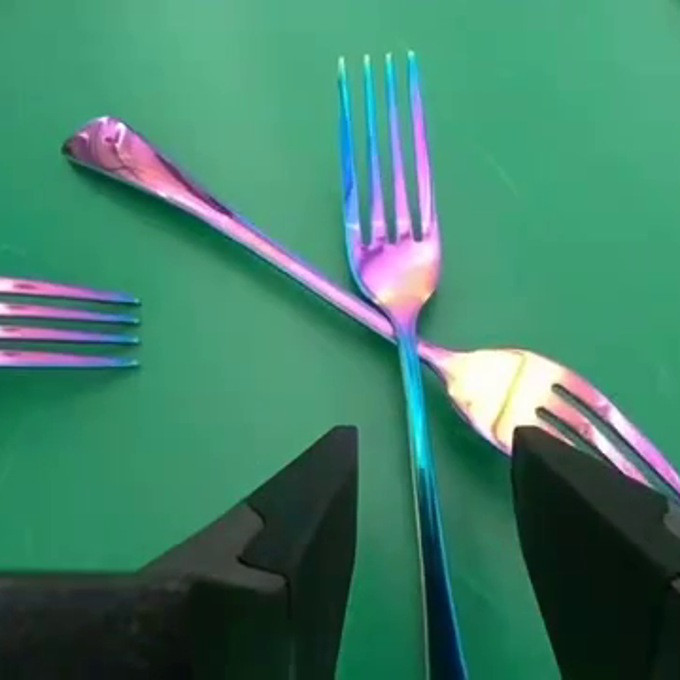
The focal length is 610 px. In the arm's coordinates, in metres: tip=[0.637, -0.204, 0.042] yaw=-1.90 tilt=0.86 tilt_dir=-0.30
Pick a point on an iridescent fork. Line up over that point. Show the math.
Iridescent fork: at (395, 261)
Going straight down, the gripper lands at: (429, 495)
Gap right in the picture ≈ -0.007 m
Gap up in the picture ≈ 0.058 m
Picture right, in the arm's axes = (cos(yaw), sin(yaw)) = (cos(-1.90), sin(-1.90)) = (-0.323, -0.946)
Picture up, in the arm's axes = (-sin(yaw), cos(yaw)) = (0.946, -0.323)
Move = gap right × picture right + gap up × picture up = -0.007 × (-0.323, -0.946) + 0.058 × (0.946, -0.323) = (0.057, -0.012) m
Goal = tip + move = (0.637, -0.204) + (0.057, -0.012) = (0.694, -0.216) m
Length of the move = √(0.057² + (-0.012)²) = 0.058 m
Already lined up (within 0.02 m)? 0.058 ≥ 0.02, so no
